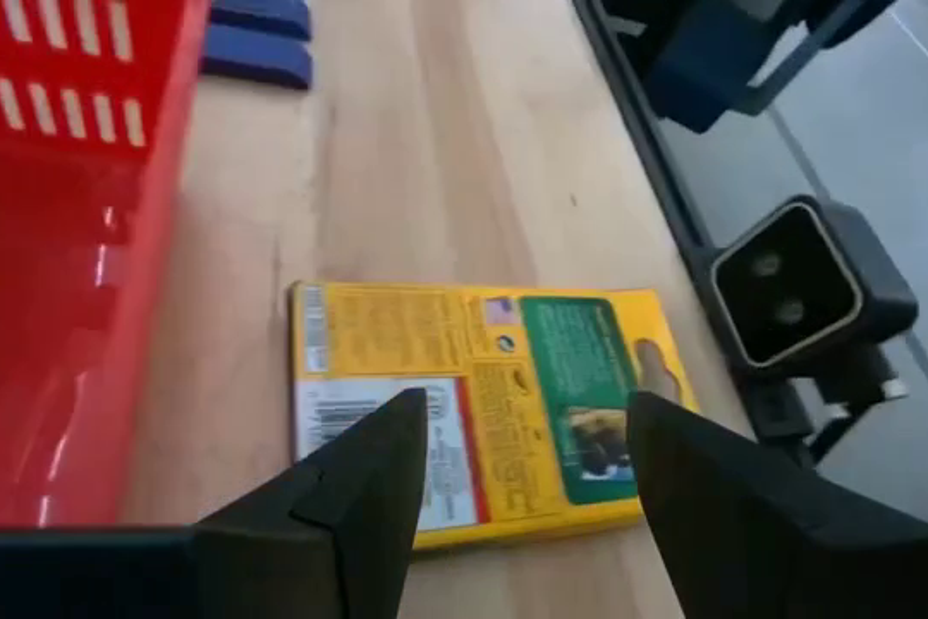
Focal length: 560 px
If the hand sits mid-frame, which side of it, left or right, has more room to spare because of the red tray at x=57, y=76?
Right
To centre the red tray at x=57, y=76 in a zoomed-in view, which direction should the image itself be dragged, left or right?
Right
